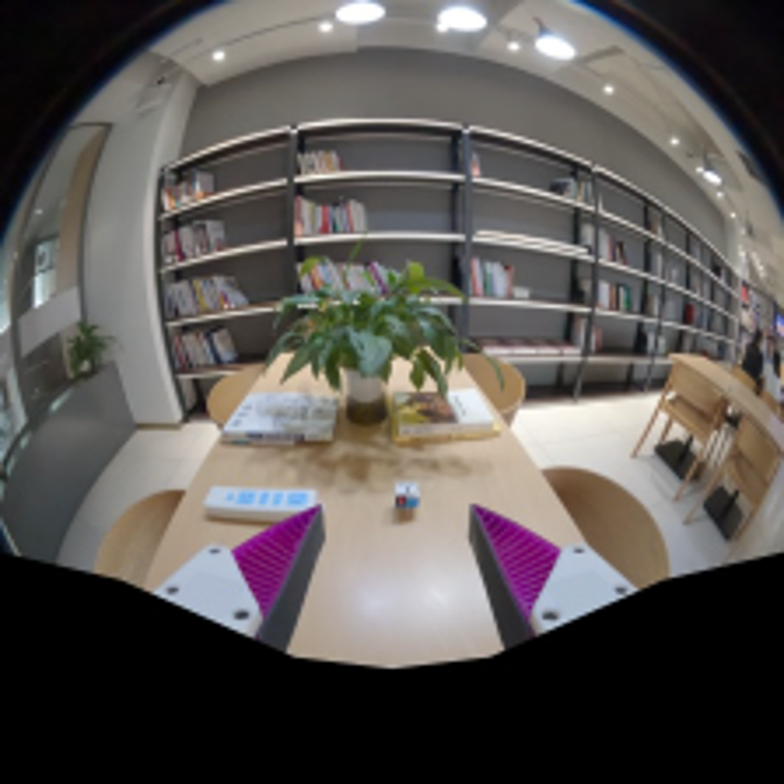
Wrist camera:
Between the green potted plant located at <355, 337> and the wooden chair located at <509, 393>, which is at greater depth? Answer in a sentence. My answer is the wooden chair.
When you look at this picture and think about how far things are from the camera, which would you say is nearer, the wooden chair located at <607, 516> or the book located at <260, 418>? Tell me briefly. Looks like the wooden chair.
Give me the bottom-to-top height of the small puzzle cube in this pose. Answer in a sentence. It's 5.0 centimeters tall.
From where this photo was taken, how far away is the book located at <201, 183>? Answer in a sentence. I'd say 139.6 centimeters.
